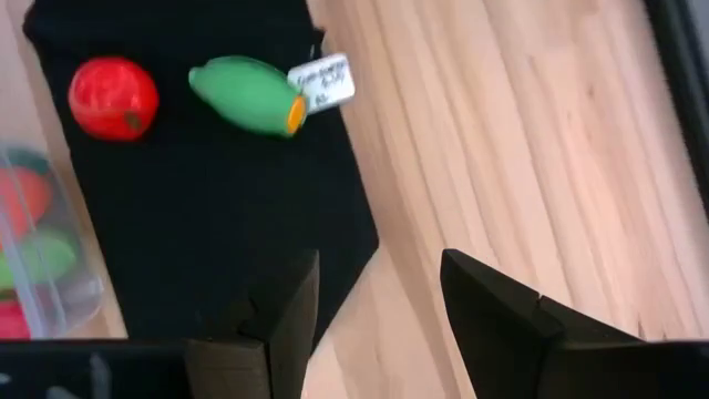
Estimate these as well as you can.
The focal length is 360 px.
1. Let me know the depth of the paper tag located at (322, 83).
It's roughly 11.7 in from the lens.
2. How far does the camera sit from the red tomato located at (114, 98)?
Close to 10.2 in.
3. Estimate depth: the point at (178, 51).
Roughly 11.6 in from the viewpoint.
